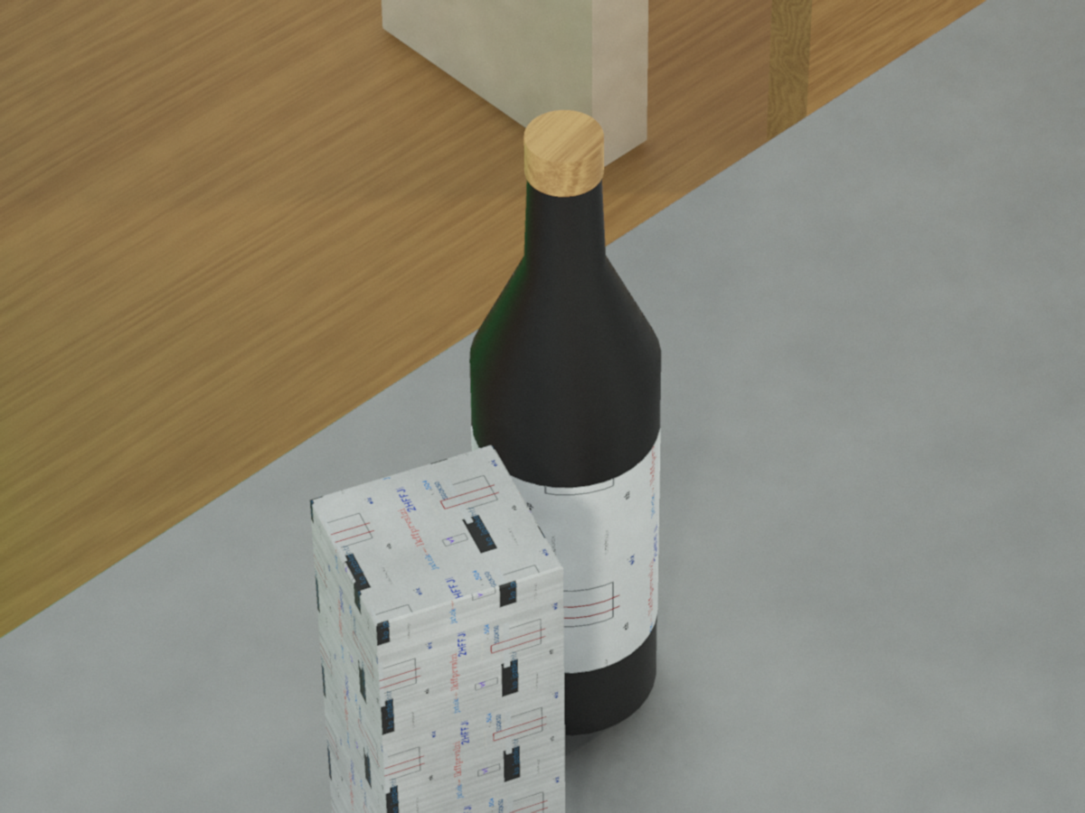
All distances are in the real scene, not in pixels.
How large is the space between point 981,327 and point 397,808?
0.452 metres

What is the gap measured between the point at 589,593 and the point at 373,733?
0.140 m

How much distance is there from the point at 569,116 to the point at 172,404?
5.121ft

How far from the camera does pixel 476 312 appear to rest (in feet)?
10.297

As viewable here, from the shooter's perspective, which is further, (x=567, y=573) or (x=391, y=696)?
(x=567, y=573)

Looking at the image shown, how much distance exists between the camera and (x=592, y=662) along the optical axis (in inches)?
66.42

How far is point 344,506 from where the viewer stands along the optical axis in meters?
1.541

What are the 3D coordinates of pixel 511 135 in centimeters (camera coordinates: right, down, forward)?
(-2.5, -21.9, 328.5)

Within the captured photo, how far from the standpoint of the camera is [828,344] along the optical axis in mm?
1884

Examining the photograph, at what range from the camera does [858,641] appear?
1.754 metres

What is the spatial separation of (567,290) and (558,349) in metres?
0.024

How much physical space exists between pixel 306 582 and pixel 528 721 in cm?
23.6

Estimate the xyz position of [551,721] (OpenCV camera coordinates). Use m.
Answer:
(0.003, 0.122, 1.576)

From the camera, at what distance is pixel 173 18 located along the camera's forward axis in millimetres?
3393

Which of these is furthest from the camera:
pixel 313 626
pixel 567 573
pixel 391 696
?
pixel 313 626

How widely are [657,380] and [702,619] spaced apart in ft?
0.618

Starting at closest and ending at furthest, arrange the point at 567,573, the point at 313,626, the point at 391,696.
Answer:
the point at 391,696 < the point at 567,573 < the point at 313,626

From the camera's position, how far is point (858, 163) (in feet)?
6.472

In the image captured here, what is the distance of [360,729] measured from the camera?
5.170 feet

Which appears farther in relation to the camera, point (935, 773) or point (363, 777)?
point (935, 773)

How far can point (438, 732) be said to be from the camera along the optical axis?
155.3 centimetres

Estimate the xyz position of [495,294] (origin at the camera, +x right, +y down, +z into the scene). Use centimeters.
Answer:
(-3.7, -8.7, 315.3)

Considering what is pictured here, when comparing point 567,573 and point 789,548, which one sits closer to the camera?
point 567,573
